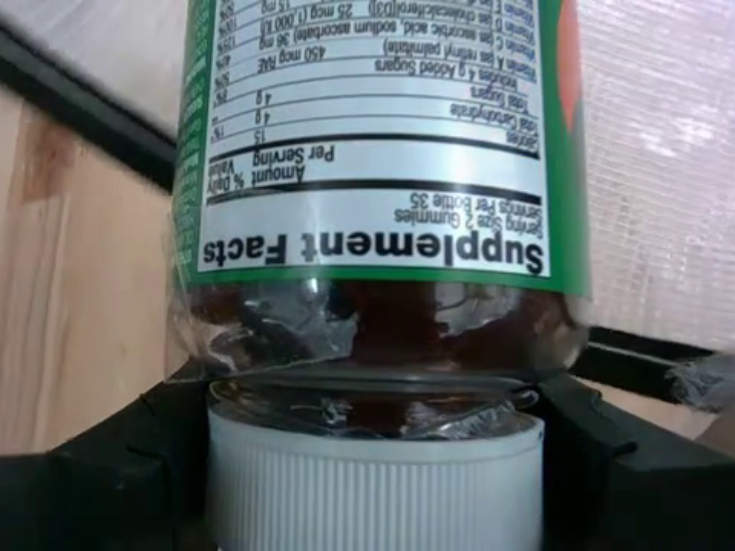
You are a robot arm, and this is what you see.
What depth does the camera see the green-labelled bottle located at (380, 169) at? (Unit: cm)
6.4 cm
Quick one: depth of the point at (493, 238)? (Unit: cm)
6.6 cm
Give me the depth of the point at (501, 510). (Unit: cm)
6.3 cm
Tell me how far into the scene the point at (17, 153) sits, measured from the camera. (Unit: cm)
29.2 cm
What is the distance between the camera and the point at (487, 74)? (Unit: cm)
6.9 cm
